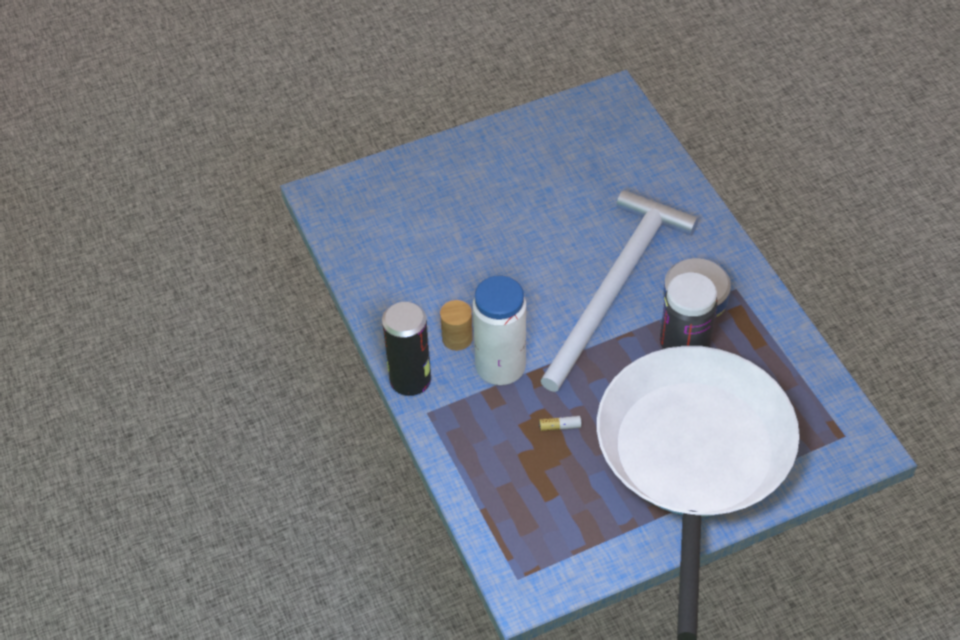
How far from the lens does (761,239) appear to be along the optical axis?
302.7cm

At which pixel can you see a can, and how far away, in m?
(407,348), 1.818 m

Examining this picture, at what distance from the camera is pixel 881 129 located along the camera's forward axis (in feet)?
10.508

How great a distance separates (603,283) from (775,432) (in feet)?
0.992

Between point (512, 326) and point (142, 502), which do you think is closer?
point (512, 326)

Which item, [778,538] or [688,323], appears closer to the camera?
[688,323]

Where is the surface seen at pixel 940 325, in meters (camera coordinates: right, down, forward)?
(0.876, 0.010, 2.888)

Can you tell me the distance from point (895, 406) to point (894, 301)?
0.246 meters

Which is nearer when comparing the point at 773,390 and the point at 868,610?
the point at 773,390

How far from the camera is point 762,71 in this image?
3317mm

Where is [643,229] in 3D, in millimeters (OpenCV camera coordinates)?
(219, -121, 2028)

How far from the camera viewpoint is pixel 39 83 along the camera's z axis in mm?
3344

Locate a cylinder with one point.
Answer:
(456,325)

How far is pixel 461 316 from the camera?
191.0 cm

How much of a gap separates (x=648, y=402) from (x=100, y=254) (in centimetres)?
152.7

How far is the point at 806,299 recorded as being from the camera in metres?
2.933

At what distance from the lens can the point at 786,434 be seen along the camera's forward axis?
5.976 feet

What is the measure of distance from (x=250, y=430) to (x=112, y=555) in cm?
33.4

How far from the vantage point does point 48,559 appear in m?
2.625
